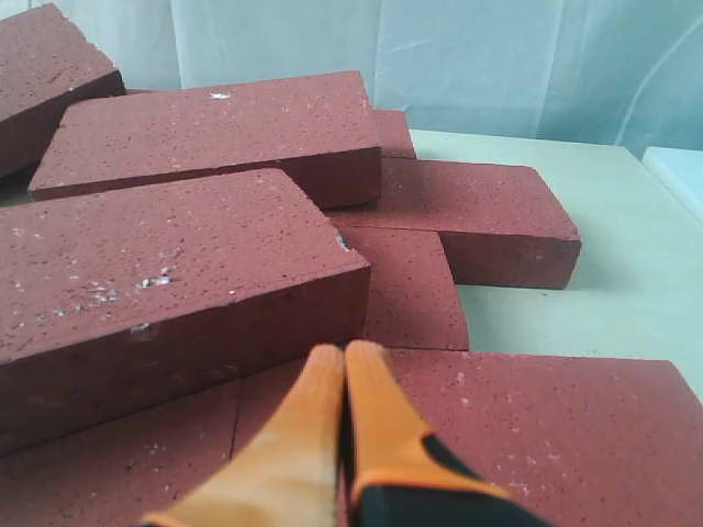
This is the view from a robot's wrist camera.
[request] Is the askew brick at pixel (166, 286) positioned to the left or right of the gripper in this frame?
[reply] Left.
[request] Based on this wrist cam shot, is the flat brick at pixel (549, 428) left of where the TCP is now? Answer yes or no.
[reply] No.
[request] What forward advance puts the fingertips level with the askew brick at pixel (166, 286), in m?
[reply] 0.125 metres.
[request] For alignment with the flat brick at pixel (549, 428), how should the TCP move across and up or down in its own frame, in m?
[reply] Right 0.100 metres, down 0.107 metres.
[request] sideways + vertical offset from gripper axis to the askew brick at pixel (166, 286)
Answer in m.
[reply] Left 0.082 metres, down 0.034 metres.
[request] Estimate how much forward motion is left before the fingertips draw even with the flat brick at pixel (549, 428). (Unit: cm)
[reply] 11.5 centimetres.
